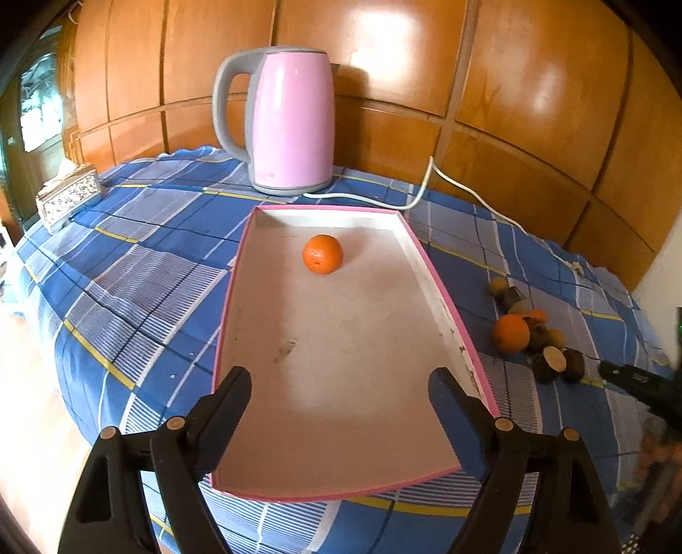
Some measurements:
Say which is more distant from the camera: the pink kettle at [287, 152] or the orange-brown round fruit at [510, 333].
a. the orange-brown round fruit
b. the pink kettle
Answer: b
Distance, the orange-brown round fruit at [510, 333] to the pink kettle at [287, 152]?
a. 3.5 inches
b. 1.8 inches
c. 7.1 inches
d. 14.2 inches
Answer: d
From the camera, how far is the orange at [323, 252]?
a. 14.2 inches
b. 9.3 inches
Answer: b
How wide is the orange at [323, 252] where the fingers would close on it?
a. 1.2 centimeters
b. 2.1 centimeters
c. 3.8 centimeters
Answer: c
